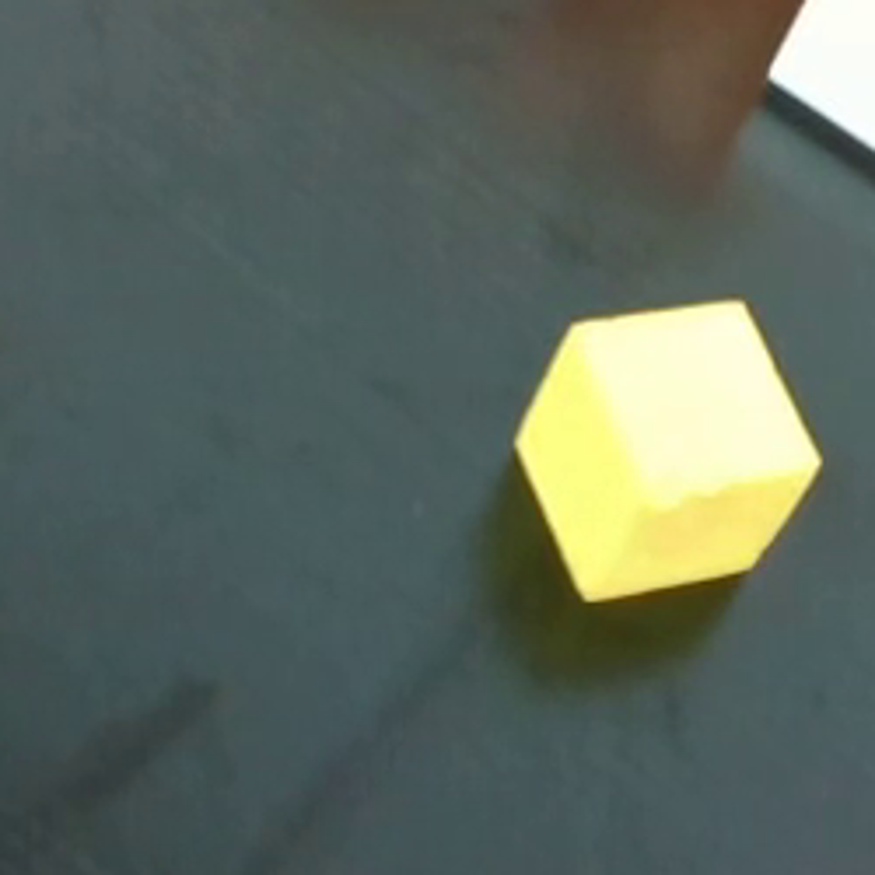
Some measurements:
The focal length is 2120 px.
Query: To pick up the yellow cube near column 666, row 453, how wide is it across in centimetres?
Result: 4.9
